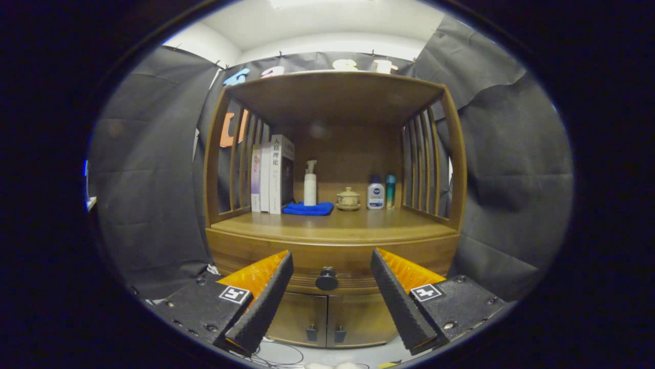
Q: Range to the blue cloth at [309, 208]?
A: 19.3 inches.
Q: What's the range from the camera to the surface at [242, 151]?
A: 17.5 inches.
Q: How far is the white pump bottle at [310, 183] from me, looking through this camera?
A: 23.0 inches.
